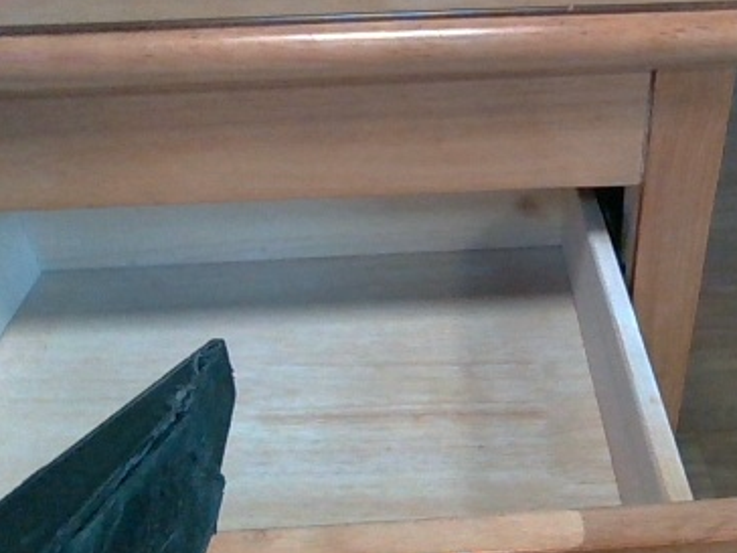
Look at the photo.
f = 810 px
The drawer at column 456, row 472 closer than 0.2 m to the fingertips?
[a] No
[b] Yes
[a]

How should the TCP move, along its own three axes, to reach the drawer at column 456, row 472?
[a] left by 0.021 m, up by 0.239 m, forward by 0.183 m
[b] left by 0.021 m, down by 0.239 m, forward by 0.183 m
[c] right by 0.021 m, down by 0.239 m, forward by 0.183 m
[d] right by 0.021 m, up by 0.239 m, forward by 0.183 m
[b]

